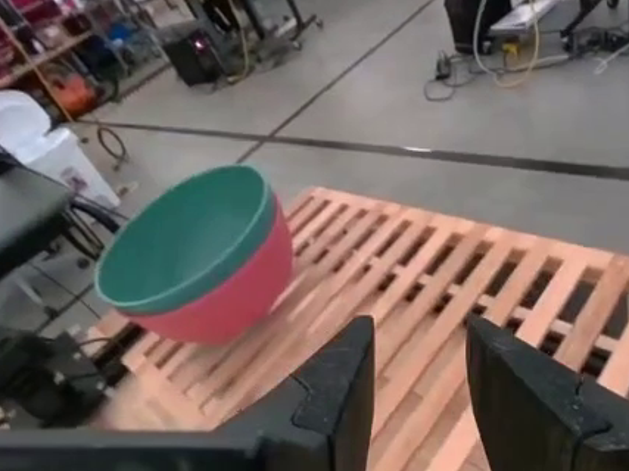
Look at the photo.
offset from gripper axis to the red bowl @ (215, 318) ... 12.6 cm left, then 10.3 cm down
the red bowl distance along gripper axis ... 20.3 cm
